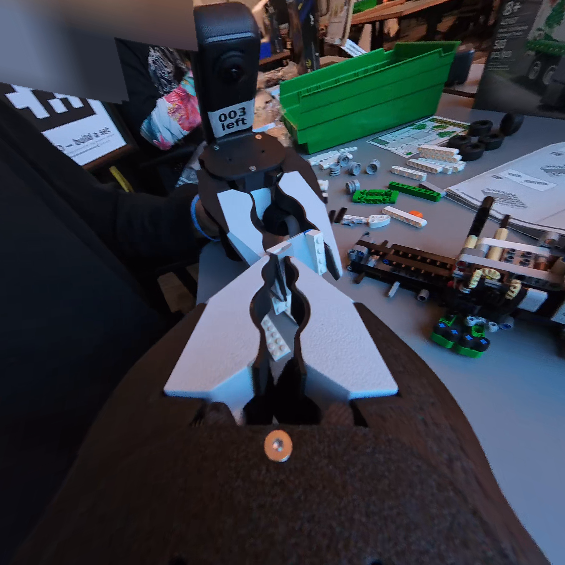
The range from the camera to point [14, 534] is 5.7in.
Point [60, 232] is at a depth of 8.7in.
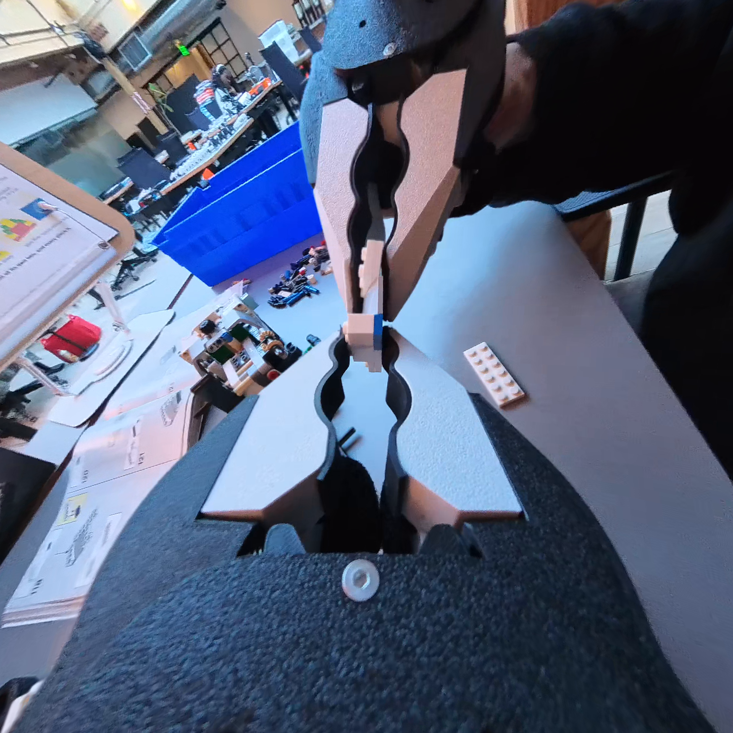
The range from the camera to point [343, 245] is 5.3in.
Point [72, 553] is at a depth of 10.7in.
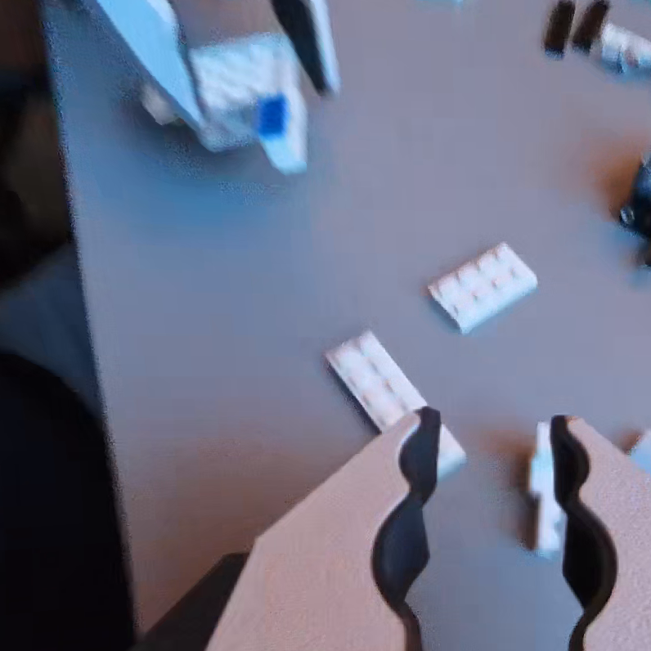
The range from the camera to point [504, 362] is 7.9in.
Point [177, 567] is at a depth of 7.0in.
